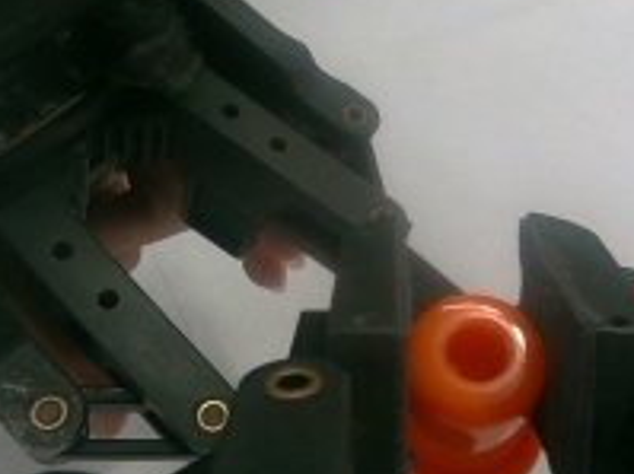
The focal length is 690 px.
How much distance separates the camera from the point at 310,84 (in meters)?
0.115

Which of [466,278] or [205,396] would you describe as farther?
[466,278]

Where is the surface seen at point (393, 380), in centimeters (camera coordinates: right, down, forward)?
(1.0, 1.8, 8.6)

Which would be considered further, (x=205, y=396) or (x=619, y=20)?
(x=619, y=20)

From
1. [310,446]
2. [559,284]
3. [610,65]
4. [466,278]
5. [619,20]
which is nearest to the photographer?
[310,446]

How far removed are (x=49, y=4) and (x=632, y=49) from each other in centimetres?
36.9

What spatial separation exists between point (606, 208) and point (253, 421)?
9.40 inches

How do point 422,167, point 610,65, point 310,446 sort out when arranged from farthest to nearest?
point 610,65 > point 422,167 > point 310,446

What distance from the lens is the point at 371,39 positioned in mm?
411

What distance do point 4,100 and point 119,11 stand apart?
0.018 metres

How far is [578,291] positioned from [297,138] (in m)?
0.048

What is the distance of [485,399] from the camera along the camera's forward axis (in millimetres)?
101

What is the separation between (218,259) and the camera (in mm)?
286

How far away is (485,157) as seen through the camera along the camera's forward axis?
1.023 feet

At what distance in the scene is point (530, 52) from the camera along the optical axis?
380 millimetres

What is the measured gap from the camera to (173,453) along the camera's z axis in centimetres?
9.0

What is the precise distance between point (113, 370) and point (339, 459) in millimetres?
35

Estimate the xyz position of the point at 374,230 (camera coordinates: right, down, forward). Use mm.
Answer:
(9, -1, 110)

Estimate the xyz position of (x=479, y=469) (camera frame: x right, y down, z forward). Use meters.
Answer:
(0.026, 0.037, 0.109)

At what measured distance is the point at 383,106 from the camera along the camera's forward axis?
1.163 feet

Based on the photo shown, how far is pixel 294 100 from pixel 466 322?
46 mm

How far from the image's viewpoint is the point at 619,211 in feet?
0.894
